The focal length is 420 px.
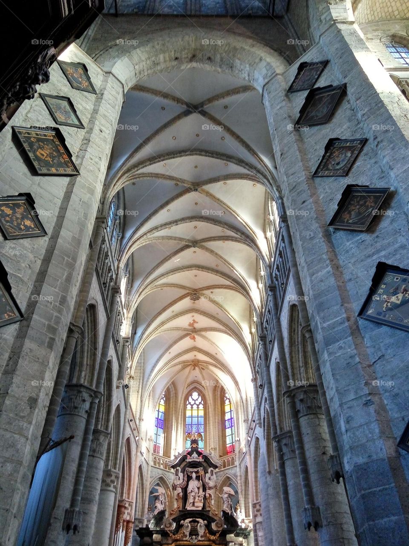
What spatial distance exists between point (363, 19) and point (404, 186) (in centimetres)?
1011

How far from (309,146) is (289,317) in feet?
22.3

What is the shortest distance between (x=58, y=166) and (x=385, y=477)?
7.53 metres

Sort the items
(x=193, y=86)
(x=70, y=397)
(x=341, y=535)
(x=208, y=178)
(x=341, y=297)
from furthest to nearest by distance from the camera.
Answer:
(x=208, y=178) → (x=193, y=86) → (x=70, y=397) → (x=341, y=535) → (x=341, y=297)

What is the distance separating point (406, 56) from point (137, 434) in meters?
22.6

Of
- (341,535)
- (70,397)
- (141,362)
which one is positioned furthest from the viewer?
(141,362)

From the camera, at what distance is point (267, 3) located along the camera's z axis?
14523mm

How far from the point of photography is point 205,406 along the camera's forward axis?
33312 mm

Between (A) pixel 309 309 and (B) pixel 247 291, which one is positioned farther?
(B) pixel 247 291

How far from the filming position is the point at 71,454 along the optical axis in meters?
11.3

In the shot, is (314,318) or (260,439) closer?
(314,318)

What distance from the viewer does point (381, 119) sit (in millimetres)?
7941

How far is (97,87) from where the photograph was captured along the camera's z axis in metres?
11.2

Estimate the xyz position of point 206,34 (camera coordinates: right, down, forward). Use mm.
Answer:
(63, -7795, 13883)

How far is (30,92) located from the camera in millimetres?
5441

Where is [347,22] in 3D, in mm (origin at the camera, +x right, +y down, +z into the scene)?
(3664, -6416, 10883)

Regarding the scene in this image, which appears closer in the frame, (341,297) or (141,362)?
(341,297)

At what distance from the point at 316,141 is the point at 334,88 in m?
1.33

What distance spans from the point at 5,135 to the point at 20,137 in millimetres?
346

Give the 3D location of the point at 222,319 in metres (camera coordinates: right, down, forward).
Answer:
(1.16, 2.98, 27.16)

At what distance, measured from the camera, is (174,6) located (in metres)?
14.8

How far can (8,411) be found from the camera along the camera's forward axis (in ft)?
17.7

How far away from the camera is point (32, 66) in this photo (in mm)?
5223
